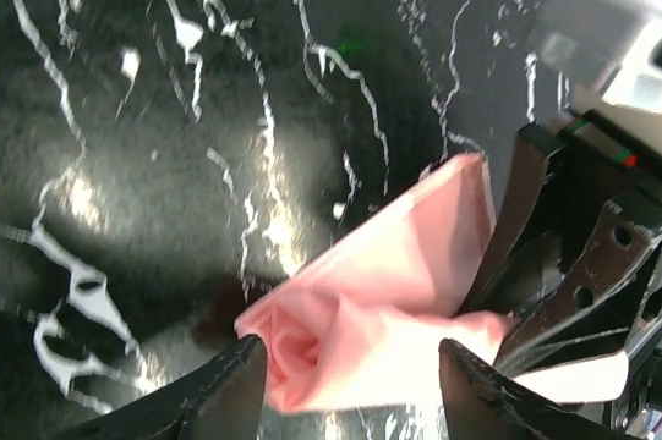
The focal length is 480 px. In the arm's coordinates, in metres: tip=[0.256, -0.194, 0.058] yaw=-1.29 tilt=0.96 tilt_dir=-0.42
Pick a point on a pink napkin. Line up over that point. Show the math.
Pink napkin: pixel (353, 331)
Going straight down, the gripper lands at: (290, 326)
Offset right in the picture ≈ 0.014 m
Offset up in the picture ≈ 0.000 m
Picture right, in the arm's axes = (cos(yaw), sin(yaw)) = (cos(-1.29), sin(-1.29)) = (0.277, -0.961)
Picture up, in the arm's axes = (-sin(yaw), cos(yaw)) = (0.961, 0.277)
Move = offset right × picture right + offset up × picture up = 0.014 × (0.277, -0.961) + 0.000 × (0.961, 0.277) = (0.004, -0.013) m
New position = tip + move = (0.256, -0.194) + (0.004, -0.013) = (0.260, -0.207) m
Distance to move = √(0.004² + (-0.013)²) = 0.014 m
Already lined up (within 0.02 m)? 0.014 < 0.02, so yes
